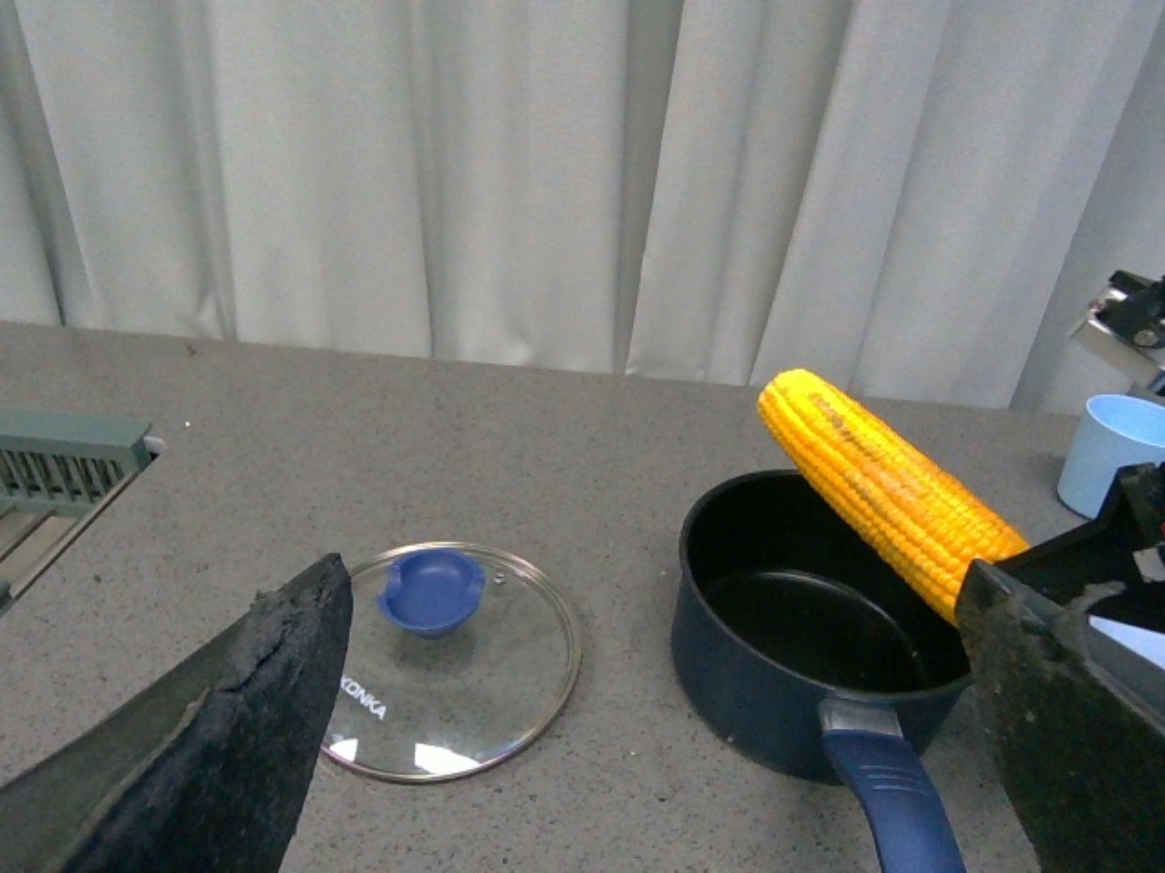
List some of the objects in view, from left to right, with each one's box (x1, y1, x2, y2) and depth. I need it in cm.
- green dish rack: [0, 407, 153, 613]; 60.8 cm
- glass pot lid: [322, 542, 581, 782]; 40.6 cm
- dark blue pot: [672, 471, 970, 782]; 46.6 cm
- light blue cup: [1058, 395, 1165, 518]; 54.5 cm

